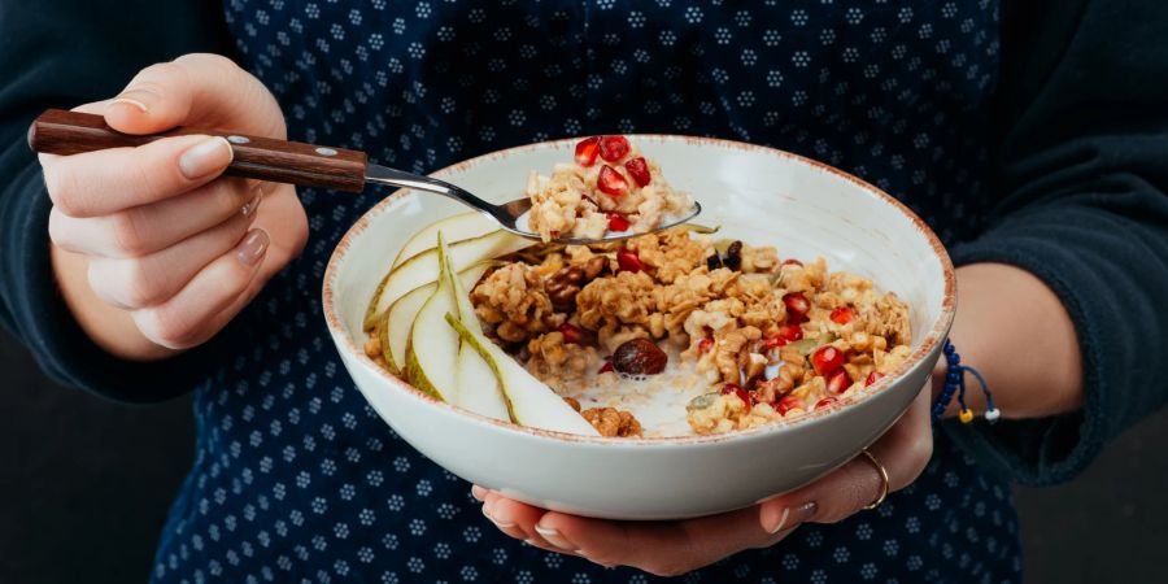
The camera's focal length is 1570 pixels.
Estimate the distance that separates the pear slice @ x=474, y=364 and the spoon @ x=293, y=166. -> About 8.4 cm.
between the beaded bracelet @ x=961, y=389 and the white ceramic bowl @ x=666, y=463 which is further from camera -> Probably the beaded bracelet.
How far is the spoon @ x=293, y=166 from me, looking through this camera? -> Roughly 47.7 cm.
